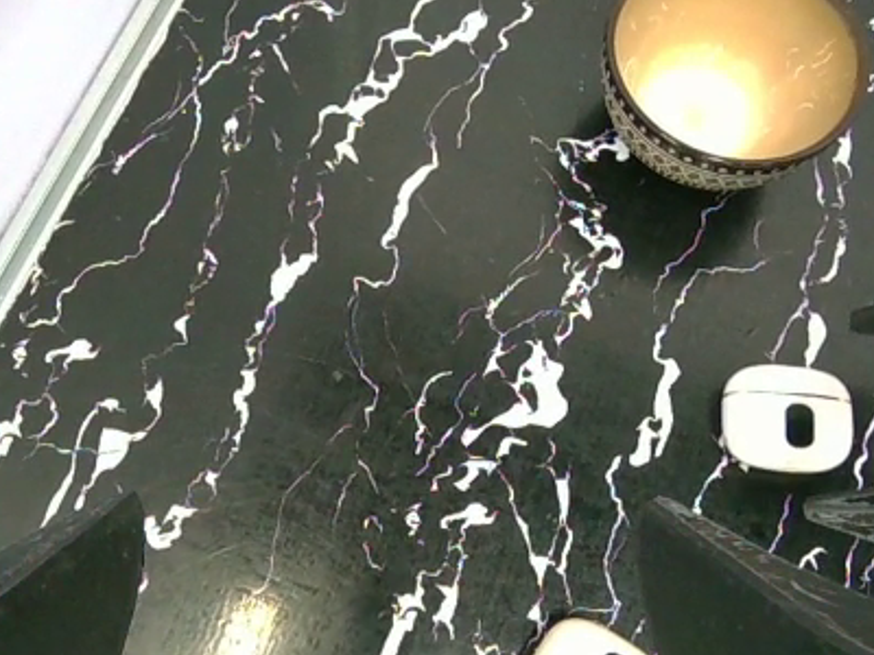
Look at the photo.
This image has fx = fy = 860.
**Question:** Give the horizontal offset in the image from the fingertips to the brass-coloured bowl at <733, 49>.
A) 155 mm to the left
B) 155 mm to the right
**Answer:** B

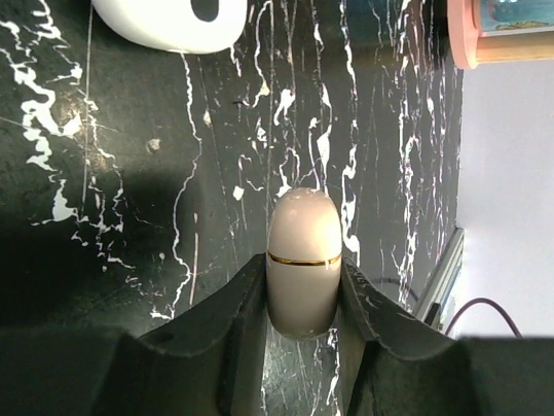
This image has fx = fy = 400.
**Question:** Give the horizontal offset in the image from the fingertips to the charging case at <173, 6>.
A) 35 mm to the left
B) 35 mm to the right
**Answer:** A

